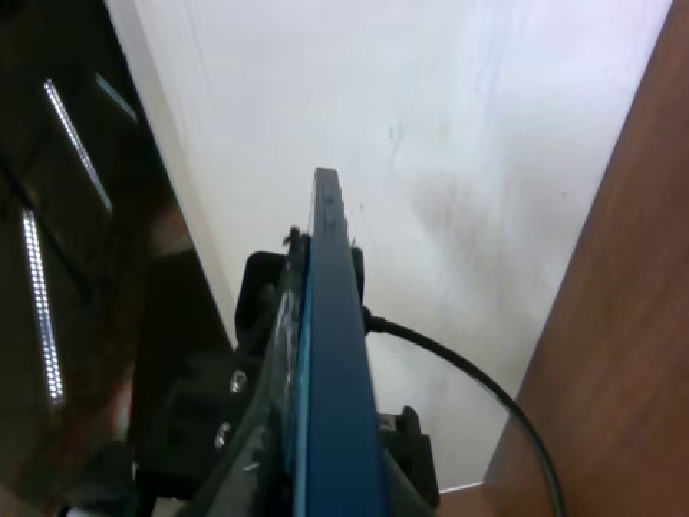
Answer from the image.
Query: depth from camera for pixel [454, 420]
(Unit: inches) No need to be exact.
Result: 30 inches.
Query: Say the depth of pixel [42, 359]. (Unit: inches) No need to be exact.
Result: 33 inches.
Query: i need the depth for pixel [297, 55]
(Unit: inches) No need to be exact.
Result: 13 inches.
Query: Is pixel [526, 345] more than 10 inches from where the picture was taken? Answer yes or no.
Result: Yes.
Query: Is it the case that pixel [638, 66] lies farther from the camera than pixel [272, 42]? Answer yes or no.
Result: Yes.
Query: What's the z-distance of pixel [309, 86] from the camera? (Unit: inches) No need to be exact.
Result: 13 inches.
Query: Can you estimate how far pixel [42, 359] is from pixel [638, 66]? (Unit: inches) No need to be exact.
Result: 39 inches.
